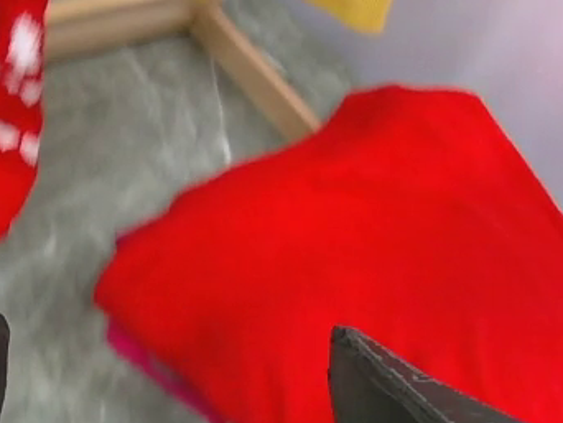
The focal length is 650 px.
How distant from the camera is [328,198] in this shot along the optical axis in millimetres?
359

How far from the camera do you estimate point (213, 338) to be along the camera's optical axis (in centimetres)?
27.7

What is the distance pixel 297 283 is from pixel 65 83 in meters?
0.201

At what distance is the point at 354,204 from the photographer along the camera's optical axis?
1.193ft

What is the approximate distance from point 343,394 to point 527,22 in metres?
0.401

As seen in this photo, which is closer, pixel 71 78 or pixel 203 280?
pixel 203 280

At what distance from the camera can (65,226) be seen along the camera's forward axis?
33.2cm

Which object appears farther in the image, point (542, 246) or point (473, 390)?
point (542, 246)

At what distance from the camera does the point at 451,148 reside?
0.423 meters

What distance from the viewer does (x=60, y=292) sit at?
30.8cm

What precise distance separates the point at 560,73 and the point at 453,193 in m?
0.136

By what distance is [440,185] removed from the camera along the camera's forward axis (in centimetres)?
40.2

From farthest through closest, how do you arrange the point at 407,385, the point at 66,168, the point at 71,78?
1. the point at 71,78
2. the point at 66,168
3. the point at 407,385

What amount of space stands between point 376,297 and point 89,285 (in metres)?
0.143

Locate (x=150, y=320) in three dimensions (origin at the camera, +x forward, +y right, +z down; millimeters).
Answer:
(274, -57, 47)

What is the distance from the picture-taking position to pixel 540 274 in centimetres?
39.1

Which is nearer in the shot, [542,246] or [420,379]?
[420,379]

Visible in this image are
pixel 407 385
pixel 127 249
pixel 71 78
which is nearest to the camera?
pixel 407 385

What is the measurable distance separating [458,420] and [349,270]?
0.235 meters

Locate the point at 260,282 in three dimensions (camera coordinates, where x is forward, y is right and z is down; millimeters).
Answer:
(301, -10, 33)

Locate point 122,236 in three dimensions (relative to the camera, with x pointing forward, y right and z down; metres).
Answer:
(0.333, -0.084, 0.013)

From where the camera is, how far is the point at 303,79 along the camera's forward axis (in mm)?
496

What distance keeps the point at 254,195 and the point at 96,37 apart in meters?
0.164
